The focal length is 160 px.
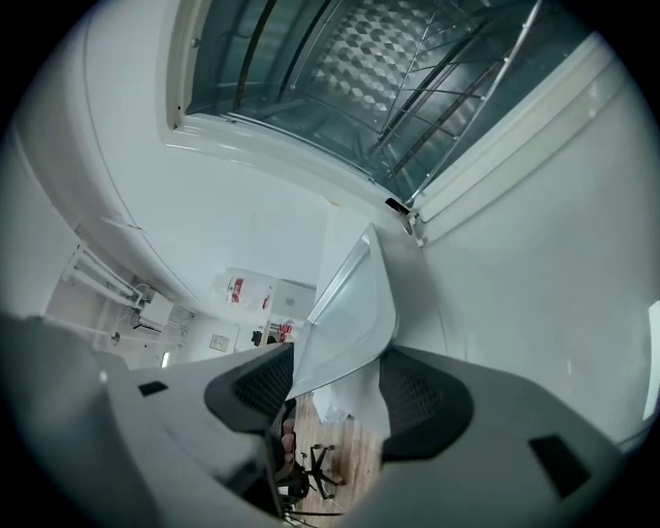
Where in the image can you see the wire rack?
[434, 83]

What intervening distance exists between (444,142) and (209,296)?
8.406ft

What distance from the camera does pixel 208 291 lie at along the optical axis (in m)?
1.67

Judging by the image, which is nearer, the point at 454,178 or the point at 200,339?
the point at 454,178

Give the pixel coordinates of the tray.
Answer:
(355,308)

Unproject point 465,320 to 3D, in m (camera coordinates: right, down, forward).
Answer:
(0.094, 0.037, 0.087)

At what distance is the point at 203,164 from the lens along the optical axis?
44.1 centimetres

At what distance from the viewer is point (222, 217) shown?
0.69 m

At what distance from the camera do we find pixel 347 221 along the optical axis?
1.263ft

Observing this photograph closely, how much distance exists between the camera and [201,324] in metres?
3.29

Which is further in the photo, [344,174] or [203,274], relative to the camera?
[203,274]

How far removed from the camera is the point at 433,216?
0.371ft

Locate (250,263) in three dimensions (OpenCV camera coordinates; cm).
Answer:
(-59.3, -3.0, 105.1)

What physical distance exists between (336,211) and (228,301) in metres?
1.10

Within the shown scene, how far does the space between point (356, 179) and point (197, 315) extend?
16.439ft

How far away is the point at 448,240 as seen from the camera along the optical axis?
116 millimetres

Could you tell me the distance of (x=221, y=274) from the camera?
3.638 feet

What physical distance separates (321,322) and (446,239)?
0.29 m

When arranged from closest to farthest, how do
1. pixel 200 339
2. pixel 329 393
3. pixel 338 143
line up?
pixel 338 143, pixel 329 393, pixel 200 339
